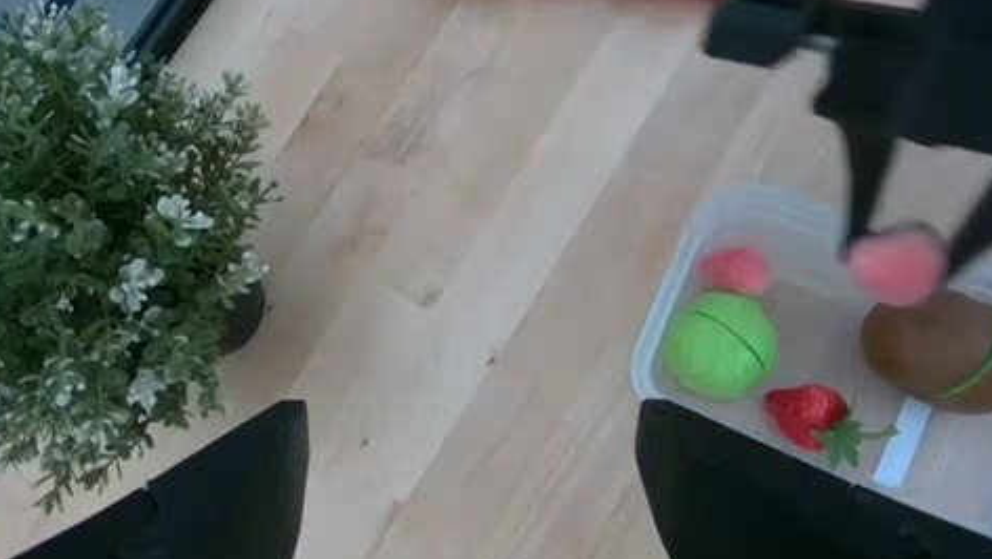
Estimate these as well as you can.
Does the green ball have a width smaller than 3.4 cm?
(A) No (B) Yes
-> (A)
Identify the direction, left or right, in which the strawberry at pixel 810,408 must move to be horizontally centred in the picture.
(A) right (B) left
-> (B)
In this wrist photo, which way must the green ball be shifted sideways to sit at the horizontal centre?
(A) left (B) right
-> (A)
